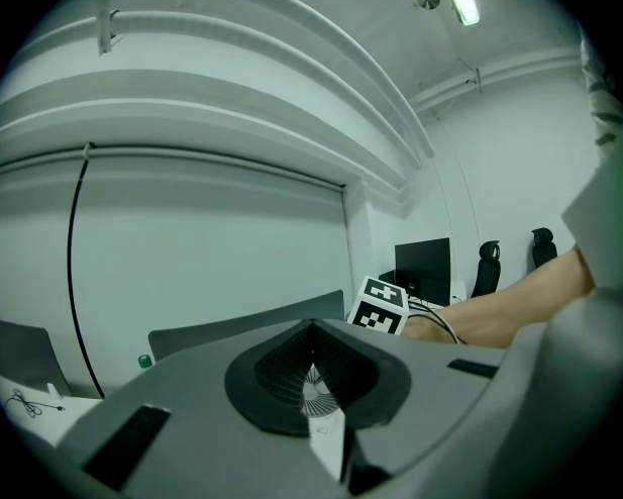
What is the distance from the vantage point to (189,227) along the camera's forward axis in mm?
582

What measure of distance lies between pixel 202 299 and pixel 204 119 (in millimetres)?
811

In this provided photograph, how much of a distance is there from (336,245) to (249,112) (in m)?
1.039

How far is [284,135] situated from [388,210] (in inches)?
48.10

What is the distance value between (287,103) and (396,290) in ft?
3.218

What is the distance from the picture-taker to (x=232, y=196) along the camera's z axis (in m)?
0.721

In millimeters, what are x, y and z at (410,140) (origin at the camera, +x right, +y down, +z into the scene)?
(1194, -1290, 1401)

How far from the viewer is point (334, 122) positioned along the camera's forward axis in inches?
33.35

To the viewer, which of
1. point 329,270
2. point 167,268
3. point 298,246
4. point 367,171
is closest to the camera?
point 167,268

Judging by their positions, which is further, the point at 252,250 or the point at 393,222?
the point at 393,222

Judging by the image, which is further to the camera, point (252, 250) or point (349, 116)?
point (349, 116)

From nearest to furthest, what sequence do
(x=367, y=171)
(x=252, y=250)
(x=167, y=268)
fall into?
(x=167, y=268), (x=252, y=250), (x=367, y=171)

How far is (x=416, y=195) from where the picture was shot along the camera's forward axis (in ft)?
5.337

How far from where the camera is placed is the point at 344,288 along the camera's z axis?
1172 millimetres

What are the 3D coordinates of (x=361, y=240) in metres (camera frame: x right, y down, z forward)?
(0.396, -0.066, 1.164)

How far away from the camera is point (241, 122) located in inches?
22.14

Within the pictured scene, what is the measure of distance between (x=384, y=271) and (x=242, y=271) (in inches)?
43.28

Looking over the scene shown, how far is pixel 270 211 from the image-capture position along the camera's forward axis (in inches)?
33.42

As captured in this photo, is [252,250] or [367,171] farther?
[367,171]

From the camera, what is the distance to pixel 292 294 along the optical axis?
2.896 ft

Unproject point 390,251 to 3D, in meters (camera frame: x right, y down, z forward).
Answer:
(0.756, 0.017, 1.375)

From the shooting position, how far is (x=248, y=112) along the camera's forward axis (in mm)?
606

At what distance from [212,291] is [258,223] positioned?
1.377 feet
